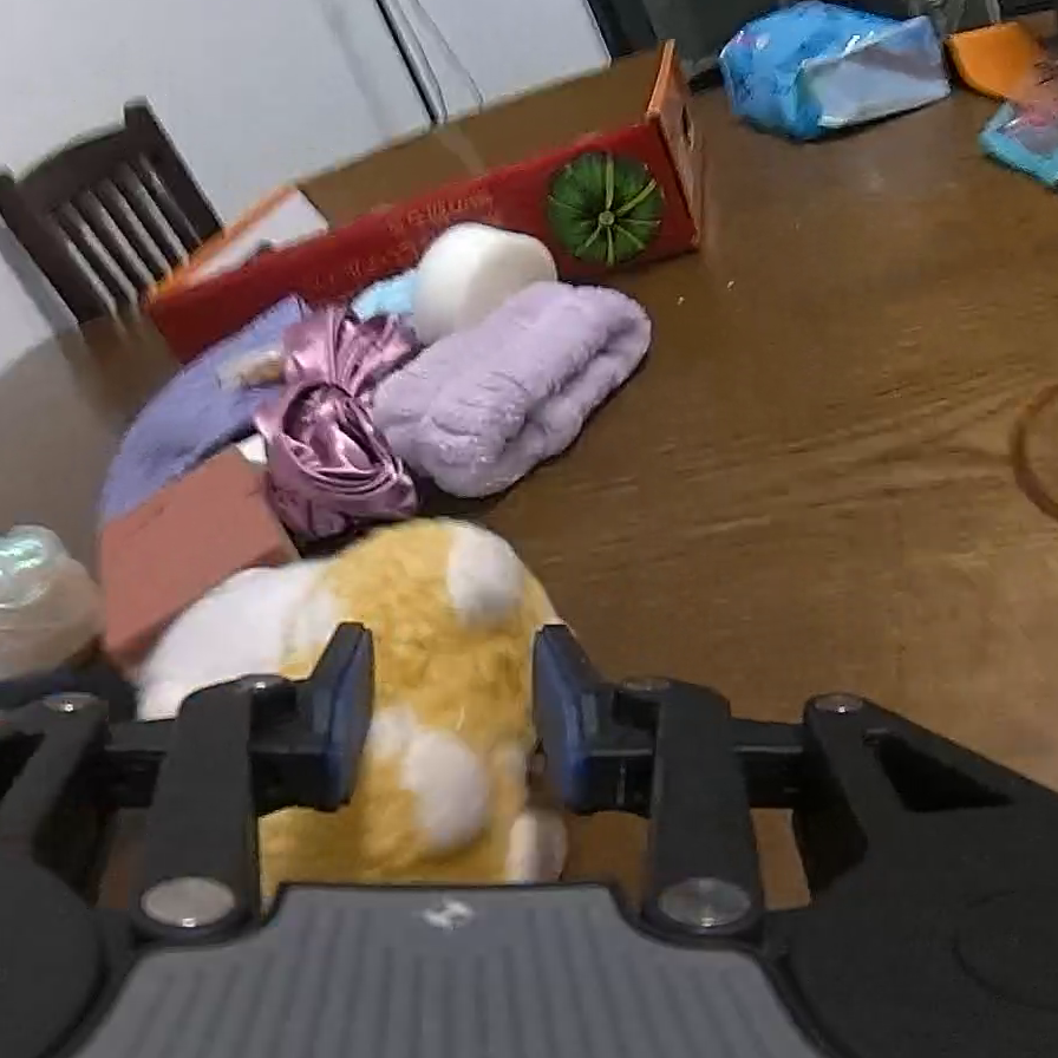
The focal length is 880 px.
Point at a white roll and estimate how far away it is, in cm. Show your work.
Location: (471, 265)
Edge pixels: (414, 302), (530, 237)
Size in the image = √((530 − 414)² + (302 − 237)²) = 133 px
Actual size ≈ 5.4 cm
Distance = focal length × actual size / size in the image = 880 × 5.4 / 133 = 35.7 cm
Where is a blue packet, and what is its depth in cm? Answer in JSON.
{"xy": [812, 67], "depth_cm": 44.3}
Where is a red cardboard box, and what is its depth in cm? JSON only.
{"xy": [589, 163], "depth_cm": 38.5}
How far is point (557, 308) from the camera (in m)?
0.317
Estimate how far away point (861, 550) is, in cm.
20.2
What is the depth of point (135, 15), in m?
1.342
